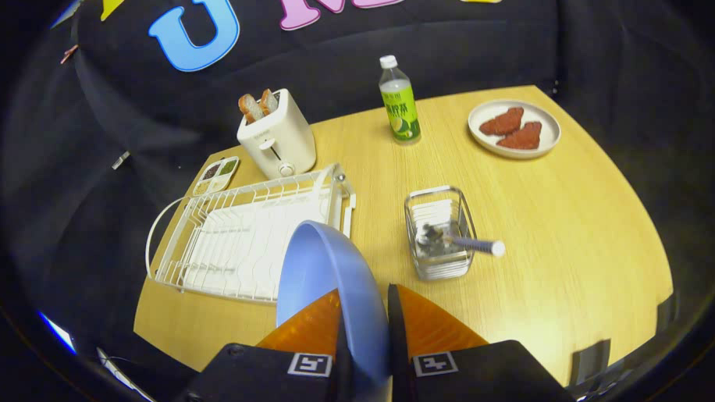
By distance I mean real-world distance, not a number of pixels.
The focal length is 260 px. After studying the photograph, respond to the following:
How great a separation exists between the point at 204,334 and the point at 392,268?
1.249ft

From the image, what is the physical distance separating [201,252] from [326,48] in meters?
0.660

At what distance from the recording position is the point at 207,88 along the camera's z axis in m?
0.652

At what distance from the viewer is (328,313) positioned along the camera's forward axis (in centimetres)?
10.9

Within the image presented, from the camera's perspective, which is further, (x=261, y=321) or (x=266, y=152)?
(x=266, y=152)

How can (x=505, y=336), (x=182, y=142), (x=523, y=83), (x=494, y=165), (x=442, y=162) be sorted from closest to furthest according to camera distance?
(x=505, y=336)
(x=494, y=165)
(x=442, y=162)
(x=523, y=83)
(x=182, y=142)

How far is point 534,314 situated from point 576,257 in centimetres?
11.3

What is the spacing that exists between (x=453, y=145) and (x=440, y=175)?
0.309 feet

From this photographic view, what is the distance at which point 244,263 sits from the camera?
424 mm

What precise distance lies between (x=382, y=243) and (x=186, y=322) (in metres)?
0.443

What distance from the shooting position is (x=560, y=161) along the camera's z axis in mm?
358

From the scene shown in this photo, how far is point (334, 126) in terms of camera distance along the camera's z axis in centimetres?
67.9

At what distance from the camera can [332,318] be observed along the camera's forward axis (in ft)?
0.342

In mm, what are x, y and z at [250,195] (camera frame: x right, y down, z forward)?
(-245, -11, 552)

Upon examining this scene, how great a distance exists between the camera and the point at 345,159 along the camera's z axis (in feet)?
1.848

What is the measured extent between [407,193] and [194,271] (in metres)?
0.474

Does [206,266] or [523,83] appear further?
[523,83]

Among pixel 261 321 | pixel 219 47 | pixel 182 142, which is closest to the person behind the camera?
pixel 261 321

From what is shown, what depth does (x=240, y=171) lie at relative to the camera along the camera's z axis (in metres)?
0.666

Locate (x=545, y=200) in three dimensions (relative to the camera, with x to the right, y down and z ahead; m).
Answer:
(0.299, 0.004, 0.331)

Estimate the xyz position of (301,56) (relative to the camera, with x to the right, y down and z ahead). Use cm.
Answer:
(-16.5, -45.6, 59.4)

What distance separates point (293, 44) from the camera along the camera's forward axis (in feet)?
1.840

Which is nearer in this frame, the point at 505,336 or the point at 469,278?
the point at 505,336
